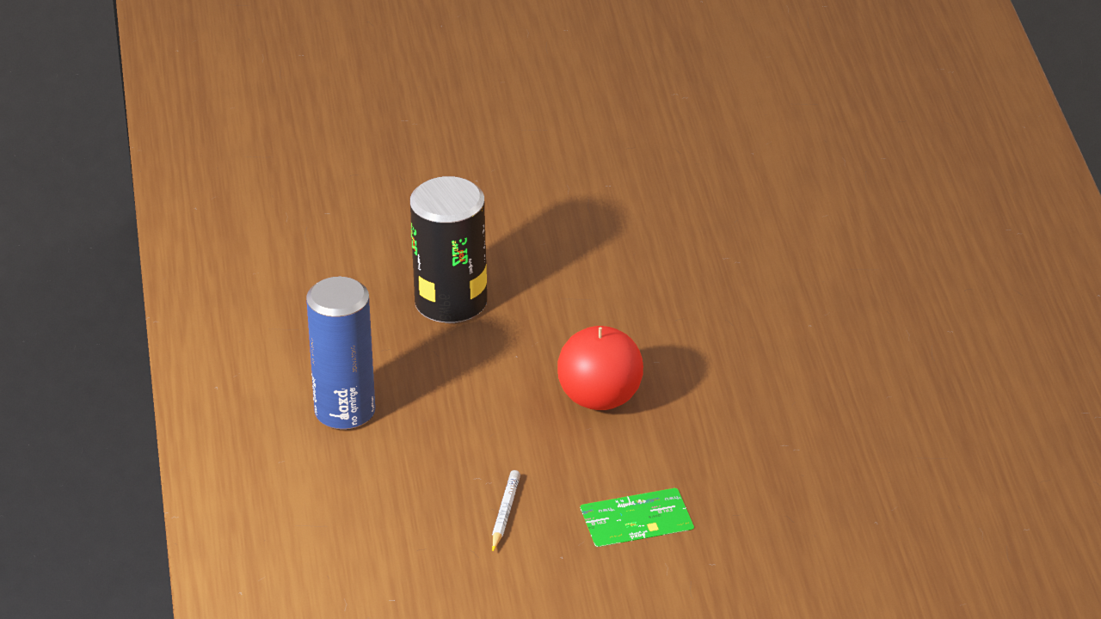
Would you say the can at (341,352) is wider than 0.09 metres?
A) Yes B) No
B)
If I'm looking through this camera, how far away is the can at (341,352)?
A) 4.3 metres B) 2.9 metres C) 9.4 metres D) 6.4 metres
B)
